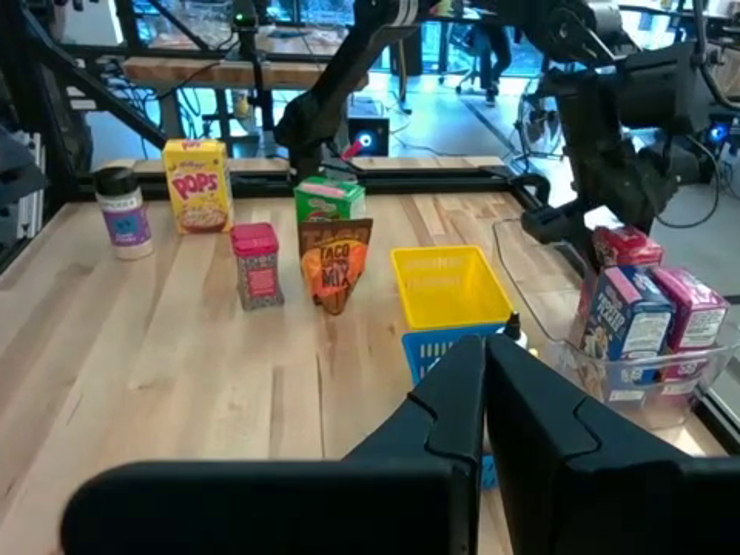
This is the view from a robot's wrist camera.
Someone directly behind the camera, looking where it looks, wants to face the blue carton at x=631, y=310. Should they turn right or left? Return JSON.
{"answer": "right"}
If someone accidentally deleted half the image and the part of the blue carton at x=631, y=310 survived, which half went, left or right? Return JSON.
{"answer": "left"}
